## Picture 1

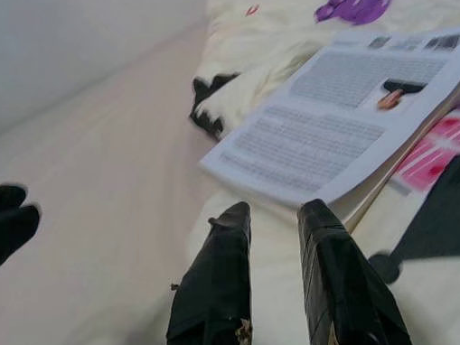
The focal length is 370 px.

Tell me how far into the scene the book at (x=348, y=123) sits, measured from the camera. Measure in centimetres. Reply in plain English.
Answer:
Estimated at 25.7 centimeters.
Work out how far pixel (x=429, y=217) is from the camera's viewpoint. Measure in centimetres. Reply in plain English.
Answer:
That's 18.6 centimeters.
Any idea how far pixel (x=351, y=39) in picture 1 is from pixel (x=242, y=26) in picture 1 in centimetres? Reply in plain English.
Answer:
It comes to 28.9 centimeters.
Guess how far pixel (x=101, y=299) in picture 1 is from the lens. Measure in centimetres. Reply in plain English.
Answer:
It's 39.8 centimeters away.
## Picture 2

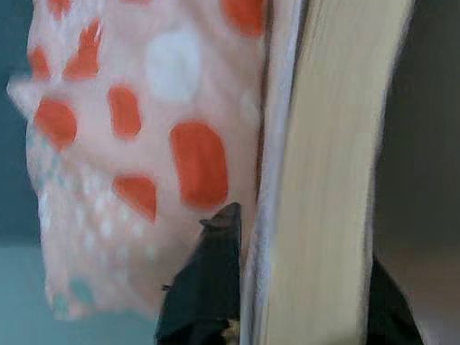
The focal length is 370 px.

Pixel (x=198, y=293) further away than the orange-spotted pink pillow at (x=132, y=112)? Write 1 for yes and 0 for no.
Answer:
0
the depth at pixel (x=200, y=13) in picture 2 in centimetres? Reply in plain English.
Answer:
28.1 centimeters, roughly.
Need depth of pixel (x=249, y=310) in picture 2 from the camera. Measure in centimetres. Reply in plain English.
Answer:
Around 6.9 centimeters.
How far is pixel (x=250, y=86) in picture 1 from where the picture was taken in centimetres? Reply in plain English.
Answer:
Approximately 38.2 centimeters.
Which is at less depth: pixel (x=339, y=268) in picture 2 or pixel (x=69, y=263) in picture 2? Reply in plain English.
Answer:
It's pixel (x=339, y=268) in picture 2.
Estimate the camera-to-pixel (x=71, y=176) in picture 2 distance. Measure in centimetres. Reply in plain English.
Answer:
Looks like 31.2 centimeters.
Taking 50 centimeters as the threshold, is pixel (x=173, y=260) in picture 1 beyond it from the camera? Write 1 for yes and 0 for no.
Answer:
0
